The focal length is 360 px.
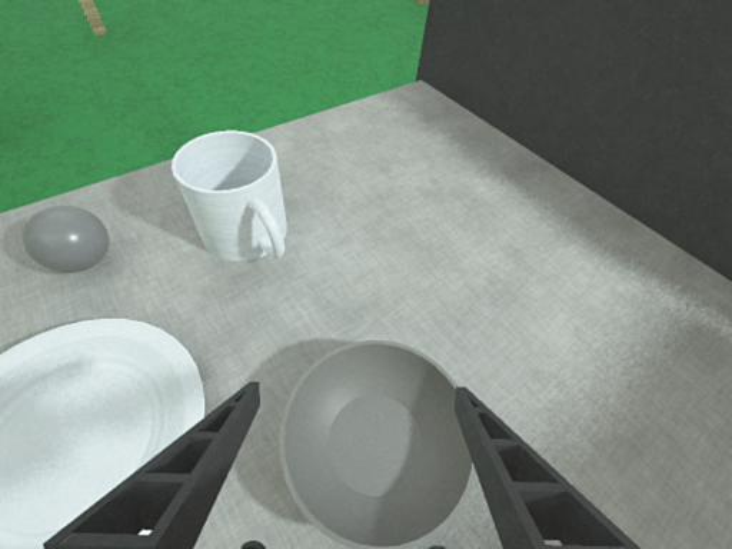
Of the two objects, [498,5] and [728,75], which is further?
[498,5]

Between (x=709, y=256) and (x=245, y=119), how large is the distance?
1710 mm

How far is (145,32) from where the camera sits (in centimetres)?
210.7

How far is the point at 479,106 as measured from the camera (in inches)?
20.17

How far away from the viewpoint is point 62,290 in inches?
12.15

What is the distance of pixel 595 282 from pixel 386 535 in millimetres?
295

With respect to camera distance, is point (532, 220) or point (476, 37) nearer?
point (532, 220)

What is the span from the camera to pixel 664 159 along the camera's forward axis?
0.37 metres

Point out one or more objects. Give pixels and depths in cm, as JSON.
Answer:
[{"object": "ball", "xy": [66, 239], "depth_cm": 28.3}, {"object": "mug", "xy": [233, 209], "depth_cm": 28.9}, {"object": "bowl", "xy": [376, 446], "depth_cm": 24.9}, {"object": "plate", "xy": [86, 419], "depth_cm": 24.7}]

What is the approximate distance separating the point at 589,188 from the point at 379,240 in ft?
0.91

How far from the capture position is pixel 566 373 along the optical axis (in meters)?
0.30

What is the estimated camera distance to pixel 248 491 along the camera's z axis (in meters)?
0.23

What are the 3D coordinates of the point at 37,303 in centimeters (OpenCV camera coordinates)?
(-27.0, 2.4, 30.0)

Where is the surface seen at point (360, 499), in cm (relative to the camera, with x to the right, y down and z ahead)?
(-0.3, 14.1, 22.8)

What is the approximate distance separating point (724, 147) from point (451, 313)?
0.29 meters

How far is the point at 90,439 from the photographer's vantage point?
24.0 cm

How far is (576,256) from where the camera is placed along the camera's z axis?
373mm

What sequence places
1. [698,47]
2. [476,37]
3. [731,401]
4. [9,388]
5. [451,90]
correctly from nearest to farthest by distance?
1. [9,388]
2. [731,401]
3. [698,47]
4. [476,37]
5. [451,90]
